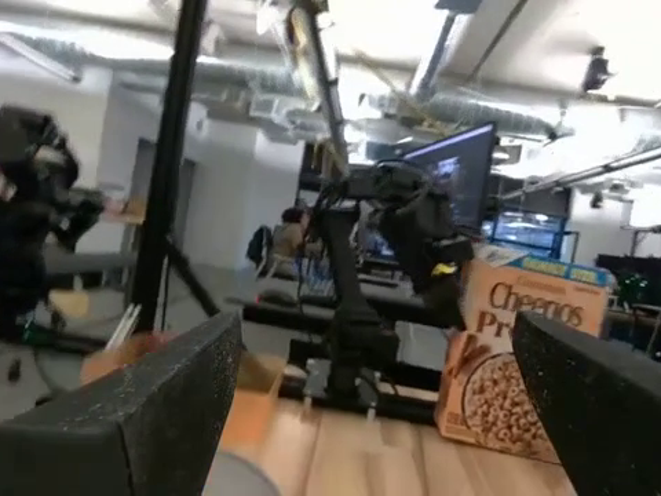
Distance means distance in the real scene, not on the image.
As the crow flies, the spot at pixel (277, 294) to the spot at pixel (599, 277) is 0.86 m.
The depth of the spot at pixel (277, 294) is 1.31 m.
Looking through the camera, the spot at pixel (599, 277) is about 0.66 m away.
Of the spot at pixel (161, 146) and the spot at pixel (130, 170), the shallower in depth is the spot at pixel (161, 146).
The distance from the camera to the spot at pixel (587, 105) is 4.32 m.
